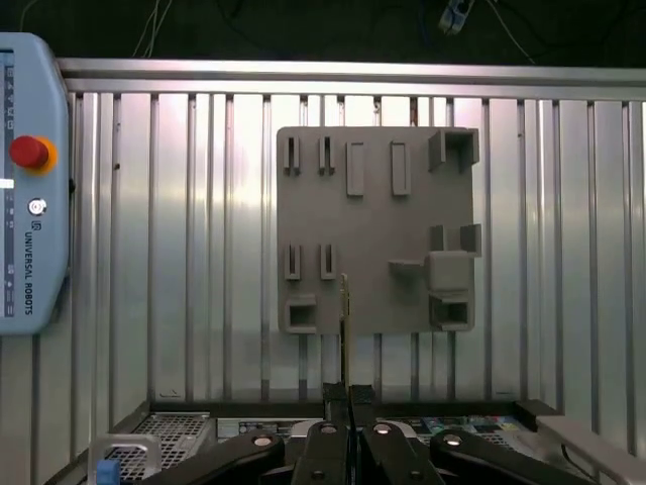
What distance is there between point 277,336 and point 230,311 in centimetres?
5.6

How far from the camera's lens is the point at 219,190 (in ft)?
1.393

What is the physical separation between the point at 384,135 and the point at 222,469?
0.385 metres

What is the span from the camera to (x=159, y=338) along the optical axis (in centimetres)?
41.8

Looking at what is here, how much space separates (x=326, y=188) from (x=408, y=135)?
0.341 ft

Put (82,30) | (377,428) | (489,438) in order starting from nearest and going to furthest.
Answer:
1. (377,428)
2. (489,438)
3. (82,30)

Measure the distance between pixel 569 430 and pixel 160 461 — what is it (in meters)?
0.332

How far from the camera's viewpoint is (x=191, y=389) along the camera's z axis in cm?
41.7

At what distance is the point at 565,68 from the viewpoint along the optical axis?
0.440 metres

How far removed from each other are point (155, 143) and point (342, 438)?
0.404 m

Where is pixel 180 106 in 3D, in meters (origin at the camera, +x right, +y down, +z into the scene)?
(-0.151, -0.152, 0.425)

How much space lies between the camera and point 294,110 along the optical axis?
16.94 inches

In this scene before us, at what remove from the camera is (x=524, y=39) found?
1293 millimetres

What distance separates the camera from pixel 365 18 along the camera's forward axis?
1.278 metres

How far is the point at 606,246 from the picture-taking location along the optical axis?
17.15 inches

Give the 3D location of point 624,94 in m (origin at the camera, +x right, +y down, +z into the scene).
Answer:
(0.339, -0.172, 0.442)

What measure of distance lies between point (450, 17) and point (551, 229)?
1.117 meters

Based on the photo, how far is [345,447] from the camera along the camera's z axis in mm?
98

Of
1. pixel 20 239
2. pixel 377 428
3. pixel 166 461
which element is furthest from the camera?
pixel 20 239

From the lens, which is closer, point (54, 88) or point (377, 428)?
point (377, 428)

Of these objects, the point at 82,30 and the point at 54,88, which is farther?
the point at 82,30

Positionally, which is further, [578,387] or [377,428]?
[578,387]

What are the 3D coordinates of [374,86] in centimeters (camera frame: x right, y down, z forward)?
(5.8, -17.6, 43.3)
